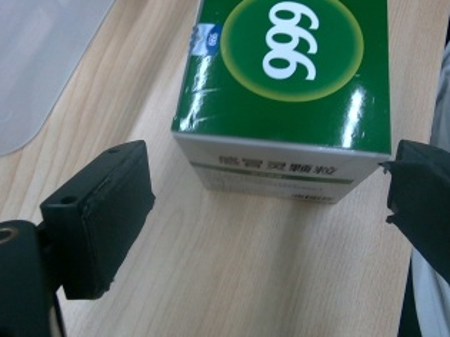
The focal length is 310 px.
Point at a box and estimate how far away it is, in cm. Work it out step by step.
Pixel: (282, 122)
Endpoints: (180, 98), (389, 98)
Size in pixels = 389 - 180 = 209 px
True size ≈ 7.3 cm
Distance = focal length * true size / size in pixels = 310 * 7.3 / 209 = 10.8 cm
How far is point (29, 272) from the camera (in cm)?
5.6
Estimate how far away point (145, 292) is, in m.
0.161
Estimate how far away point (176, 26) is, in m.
0.214
